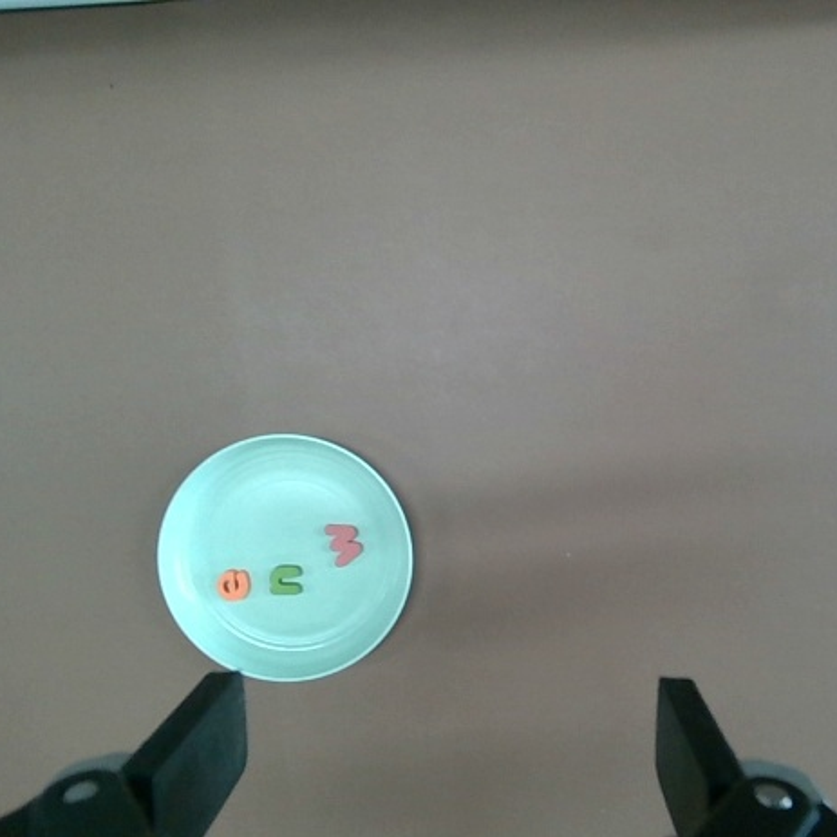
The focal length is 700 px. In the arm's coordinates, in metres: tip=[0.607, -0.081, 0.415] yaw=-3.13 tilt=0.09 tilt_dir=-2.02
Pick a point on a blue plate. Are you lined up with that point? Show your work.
Blue plate: pixel (284, 543)
Going straight down, the gripper lands at: (465, 492)
Gap right in the image ≈ -0.148 m
Gap up in the image ≈ -0.039 m
Image right, in the arm's axes = (cos(yaw), sin(yaw)) = (cos(-3.13), sin(-3.13)) = (-1.000, -0.012)
Image up, in the arm's axes = (-sin(yaw), cos(yaw)) = (0.012, -1.000)
Move = gap right × image right + gap up × image up = -0.148 × (-1.000, -0.012) + (-0.039) × (0.012, -1.000) = (0.148, 0.041) m
New position = tip + move = (0.607, -0.081) + (0.148, 0.041) = (0.755, -0.040) m
Distance to move = √(0.148² + 0.041²) = 0.154 m
Lined up (within 0.02 m)? 0.154 ≥ 0.02, so no
